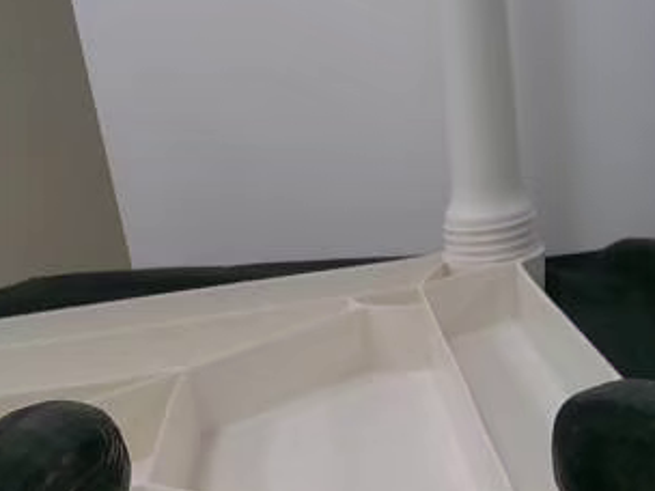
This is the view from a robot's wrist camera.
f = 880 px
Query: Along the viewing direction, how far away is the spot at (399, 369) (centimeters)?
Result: 42.2cm
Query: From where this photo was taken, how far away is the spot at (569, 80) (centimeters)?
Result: 49.3cm
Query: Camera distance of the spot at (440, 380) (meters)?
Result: 0.392m
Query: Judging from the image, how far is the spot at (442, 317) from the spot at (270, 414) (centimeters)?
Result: 11.2cm
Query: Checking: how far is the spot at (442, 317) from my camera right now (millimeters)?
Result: 455mm
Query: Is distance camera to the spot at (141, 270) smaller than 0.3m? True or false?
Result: False
